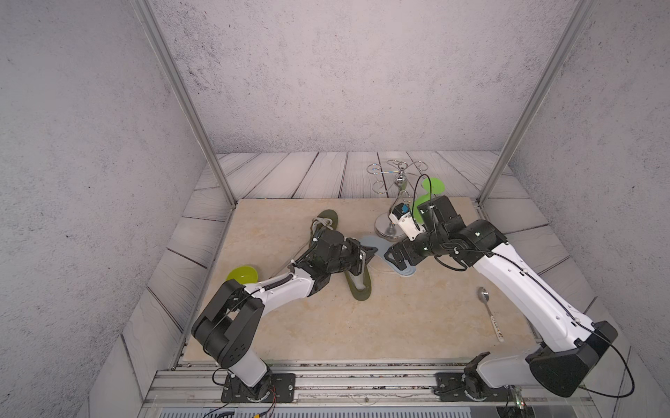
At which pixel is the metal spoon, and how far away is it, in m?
(499, 336), 0.828 m
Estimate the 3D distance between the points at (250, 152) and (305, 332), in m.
0.729
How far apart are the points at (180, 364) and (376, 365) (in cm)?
60.6
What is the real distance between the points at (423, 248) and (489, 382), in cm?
35.3
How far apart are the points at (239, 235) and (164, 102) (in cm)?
53.8
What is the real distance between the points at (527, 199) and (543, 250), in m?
0.193
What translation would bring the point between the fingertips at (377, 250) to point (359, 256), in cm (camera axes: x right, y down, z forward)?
-6.1, 0.7, -7.9
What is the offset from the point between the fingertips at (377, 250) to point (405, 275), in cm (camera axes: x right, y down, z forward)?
6.1, 5.3, -11.7
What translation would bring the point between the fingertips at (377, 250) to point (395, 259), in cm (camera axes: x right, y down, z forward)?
2.0, -0.1, -19.2
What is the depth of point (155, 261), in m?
0.762
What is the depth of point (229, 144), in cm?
104.7
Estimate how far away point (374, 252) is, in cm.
80.4
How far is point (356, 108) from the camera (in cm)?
94.8
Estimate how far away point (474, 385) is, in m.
0.648
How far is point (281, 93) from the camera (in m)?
0.907
